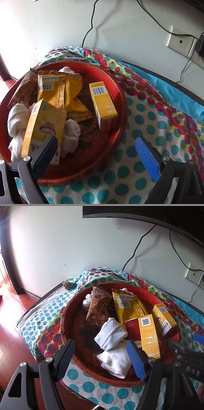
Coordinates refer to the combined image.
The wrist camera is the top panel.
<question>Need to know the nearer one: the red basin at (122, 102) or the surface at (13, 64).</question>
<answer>red basin at (122, 102)</answer>
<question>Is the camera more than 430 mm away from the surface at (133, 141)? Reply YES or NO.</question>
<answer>NO.</answer>
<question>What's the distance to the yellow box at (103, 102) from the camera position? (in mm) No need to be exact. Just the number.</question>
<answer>177</answer>
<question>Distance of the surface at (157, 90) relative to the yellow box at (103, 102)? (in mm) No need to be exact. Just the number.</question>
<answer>200</answer>
